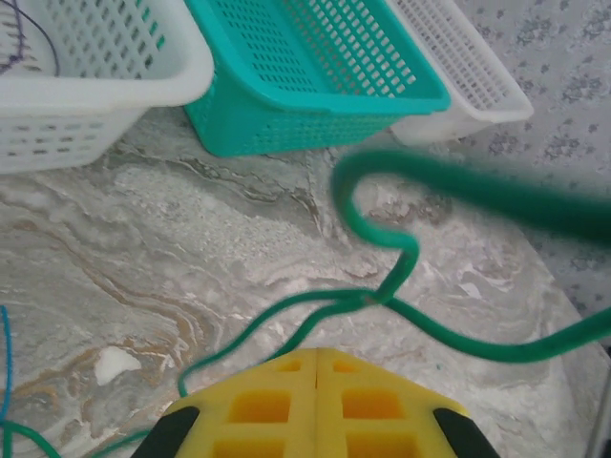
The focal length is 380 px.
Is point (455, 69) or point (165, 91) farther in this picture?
point (455, 69)

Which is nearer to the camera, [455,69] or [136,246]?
[136,246]

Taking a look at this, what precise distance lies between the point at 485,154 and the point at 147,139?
58.0 cm

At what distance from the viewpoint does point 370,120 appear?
0.338 metres

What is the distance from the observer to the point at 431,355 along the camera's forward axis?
1.093 ft

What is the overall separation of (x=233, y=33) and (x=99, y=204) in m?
0.258

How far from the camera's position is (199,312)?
234 millimetres

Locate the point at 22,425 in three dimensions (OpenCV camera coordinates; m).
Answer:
(-0.128, 0.087, 0.165)

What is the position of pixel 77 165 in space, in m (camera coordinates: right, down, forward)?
(-0.142, -0.039, 0.227)

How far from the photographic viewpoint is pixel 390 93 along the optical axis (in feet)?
1.316

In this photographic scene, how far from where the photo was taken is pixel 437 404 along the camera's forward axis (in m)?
0.064

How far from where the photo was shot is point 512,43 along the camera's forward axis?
0.593 meters

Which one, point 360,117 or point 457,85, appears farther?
point 457,85

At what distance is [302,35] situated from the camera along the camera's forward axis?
1.501ft

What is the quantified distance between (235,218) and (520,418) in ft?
1.090

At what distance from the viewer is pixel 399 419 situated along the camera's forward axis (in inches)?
2.43

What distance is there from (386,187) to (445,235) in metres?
0.095
